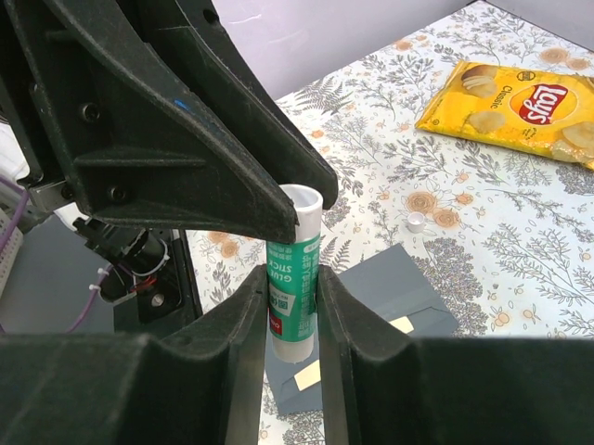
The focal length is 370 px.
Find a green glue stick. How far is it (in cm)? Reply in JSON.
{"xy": [293, 297], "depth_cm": 13.1}
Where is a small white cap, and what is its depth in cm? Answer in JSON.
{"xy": [415, 221], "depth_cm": 47.1}
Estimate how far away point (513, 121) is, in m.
0.499
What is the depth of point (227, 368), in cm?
6.0
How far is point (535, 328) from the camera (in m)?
0.372
